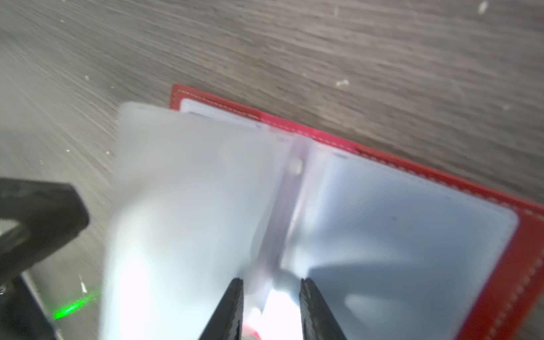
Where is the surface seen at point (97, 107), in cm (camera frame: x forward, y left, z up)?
(17.3, 13.4, 4.5)

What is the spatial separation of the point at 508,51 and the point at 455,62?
1.2 cm

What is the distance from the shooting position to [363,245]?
8.3cm

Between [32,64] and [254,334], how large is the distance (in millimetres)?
309

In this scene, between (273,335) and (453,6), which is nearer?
(453,6)

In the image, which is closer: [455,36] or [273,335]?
[455,36]

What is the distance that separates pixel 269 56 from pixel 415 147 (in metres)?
0.067

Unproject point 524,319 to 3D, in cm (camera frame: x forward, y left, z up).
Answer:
(6.6, -7.6, -4.2)

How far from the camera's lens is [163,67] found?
13.0cm

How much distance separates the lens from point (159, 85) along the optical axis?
0.133m

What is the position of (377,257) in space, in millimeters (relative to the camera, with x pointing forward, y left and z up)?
(82, -39, -30)

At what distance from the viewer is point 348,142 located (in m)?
0.084

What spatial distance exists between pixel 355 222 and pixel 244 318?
7.1 centimetres

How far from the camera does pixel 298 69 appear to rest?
0.294 ft

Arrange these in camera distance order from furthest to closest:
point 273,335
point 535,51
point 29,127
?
point 29,127 > point 273,335 > point 535,51

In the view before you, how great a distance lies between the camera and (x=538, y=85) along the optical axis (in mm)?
57

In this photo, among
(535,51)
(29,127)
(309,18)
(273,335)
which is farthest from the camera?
(29,127)

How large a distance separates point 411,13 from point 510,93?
0.119 feet

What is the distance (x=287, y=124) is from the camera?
96mm

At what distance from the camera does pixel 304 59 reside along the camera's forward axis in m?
0.088

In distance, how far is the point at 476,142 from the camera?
0.066 m

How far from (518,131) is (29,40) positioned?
36.4 centimetres

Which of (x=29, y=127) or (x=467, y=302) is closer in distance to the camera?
(x=467, y=302)
